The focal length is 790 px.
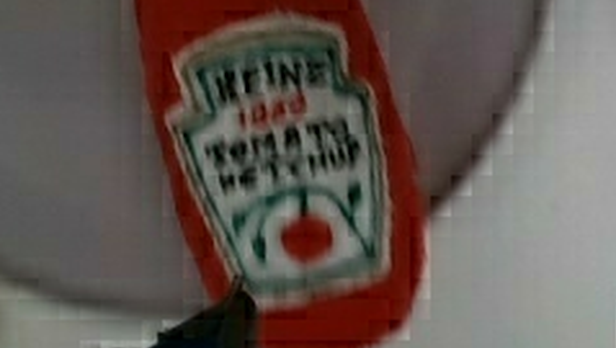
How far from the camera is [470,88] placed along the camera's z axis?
0.263 meters

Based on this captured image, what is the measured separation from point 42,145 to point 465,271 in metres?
0.140

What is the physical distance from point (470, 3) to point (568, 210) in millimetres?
75

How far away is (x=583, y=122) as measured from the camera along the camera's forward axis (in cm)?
25.7

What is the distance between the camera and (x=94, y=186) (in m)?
0.253

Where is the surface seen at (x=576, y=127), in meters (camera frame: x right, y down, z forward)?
(0.085, -0.015, 0.257)

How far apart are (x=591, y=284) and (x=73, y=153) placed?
0.551 feet

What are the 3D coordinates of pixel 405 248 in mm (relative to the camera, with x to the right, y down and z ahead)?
(29, 22, 238)

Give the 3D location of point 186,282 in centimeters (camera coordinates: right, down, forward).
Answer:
(-3.8, 3.4, 25.0)

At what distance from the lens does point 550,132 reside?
0.842ft

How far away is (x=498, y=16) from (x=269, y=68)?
0.085m

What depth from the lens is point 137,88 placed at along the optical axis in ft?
0.845

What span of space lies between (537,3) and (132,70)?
0.444 ft

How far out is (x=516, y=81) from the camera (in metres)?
0.262

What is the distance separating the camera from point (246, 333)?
5.57 inches

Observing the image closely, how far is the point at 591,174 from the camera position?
253 mm

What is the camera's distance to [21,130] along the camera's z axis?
25.3cm
